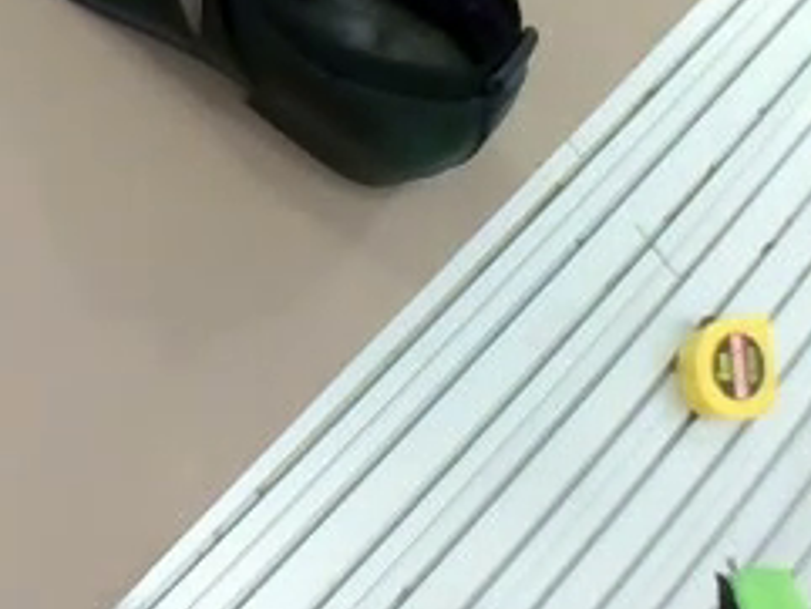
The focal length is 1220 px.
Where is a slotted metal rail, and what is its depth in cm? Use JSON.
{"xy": [634, 233], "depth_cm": 68.5}
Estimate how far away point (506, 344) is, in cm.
64.7
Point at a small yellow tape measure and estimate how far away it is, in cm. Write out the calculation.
Position in the image: (731, 371)
Endpoints: (726, 314), (726, 418)
Apparent span = 418 - 314 = 104 px
Physical span: about 5.9 cm
Distance = focal length * physical span / apparent span = 1220 * 5.9 / 104 = 69.2 cm
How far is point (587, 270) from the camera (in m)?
0.670
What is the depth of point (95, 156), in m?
0.438
